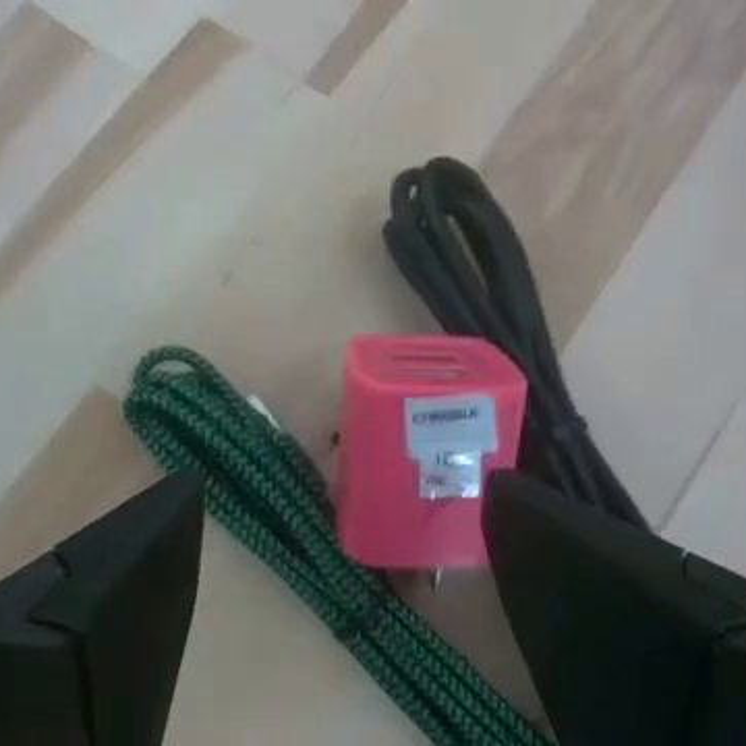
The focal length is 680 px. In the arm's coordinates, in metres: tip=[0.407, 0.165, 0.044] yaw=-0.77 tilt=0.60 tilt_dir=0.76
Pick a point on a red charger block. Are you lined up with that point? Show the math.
Red charger block: at (432, 477)
Where the gripper would land if it went straight down: (330, 502)
Offset right in the image ≈ 0.018 m
Offset up in the image ≈ 0.005 m
Image right, in the arm's axes = (cos(yaw), sin(yaw)) = (cos(-0.77), sin(-0.77)) = (0.718, -0.696)
Image up, in the arm's axes = (-sin(yaw), cos(yaw)) = (0.696, 0.718)
Move = offset right × image right + offset up × image up = 0.018 × (0.718, -0.696) + 0.005 × (0.696, 0.718) = (0.016, -0.009) m
Target = tip + move = (0.407, 0.165) + (0.016, -0.009) = (0.423, 0.156) m
Distance to move = √(0.016² + (-0.009)²) = 0.018 m
Lined up (within 0.02 m)? 0.018 < 0.02, so yes
